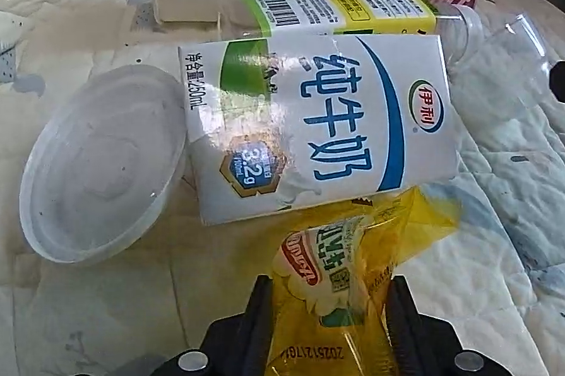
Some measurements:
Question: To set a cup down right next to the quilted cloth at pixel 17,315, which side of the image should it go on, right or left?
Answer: Left

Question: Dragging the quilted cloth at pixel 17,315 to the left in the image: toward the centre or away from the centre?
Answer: Away from the centre

